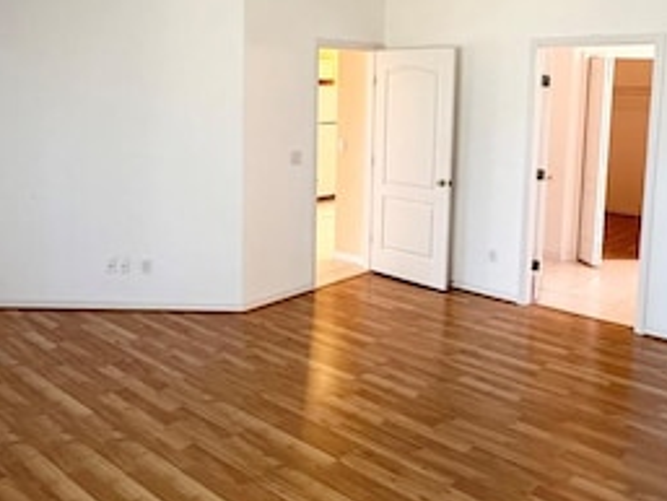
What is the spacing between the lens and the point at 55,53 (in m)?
4.62

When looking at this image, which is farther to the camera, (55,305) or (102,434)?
(55,305)

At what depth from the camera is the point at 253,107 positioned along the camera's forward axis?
16.1 ft

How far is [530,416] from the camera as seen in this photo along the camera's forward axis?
3.78 metres

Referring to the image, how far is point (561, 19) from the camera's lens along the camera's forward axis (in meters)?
4.98

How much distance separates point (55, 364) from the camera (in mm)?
4128

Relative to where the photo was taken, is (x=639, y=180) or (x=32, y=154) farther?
(x=639, y=180)

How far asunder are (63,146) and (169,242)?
108 centimetres

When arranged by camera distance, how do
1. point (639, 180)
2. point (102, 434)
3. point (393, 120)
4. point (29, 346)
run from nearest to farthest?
point (102, 434) → point (29, 346) → point (393, 120) → point (639, 180)

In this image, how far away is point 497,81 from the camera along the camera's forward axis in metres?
5.43

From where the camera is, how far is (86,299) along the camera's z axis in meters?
5.11

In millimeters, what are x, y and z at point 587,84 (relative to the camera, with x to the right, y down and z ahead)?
(2581, -1760, 6855)

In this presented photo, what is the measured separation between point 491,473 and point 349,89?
4.37 meters

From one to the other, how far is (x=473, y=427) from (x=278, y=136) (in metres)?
2.63

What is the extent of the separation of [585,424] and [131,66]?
372 centimetres

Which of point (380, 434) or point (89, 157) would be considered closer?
point (380, 434)

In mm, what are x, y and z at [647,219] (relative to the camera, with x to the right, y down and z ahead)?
(2206, -270, 4917)

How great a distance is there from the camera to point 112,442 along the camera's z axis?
331 centimetres

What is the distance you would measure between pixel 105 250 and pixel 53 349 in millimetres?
929

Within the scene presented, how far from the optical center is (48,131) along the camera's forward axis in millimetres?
4769

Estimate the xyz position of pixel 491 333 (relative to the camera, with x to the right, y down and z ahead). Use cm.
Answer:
(111, 55, 501)

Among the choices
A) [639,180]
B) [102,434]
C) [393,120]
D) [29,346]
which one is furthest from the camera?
[639,180]

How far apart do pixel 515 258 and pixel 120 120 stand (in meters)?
3.34
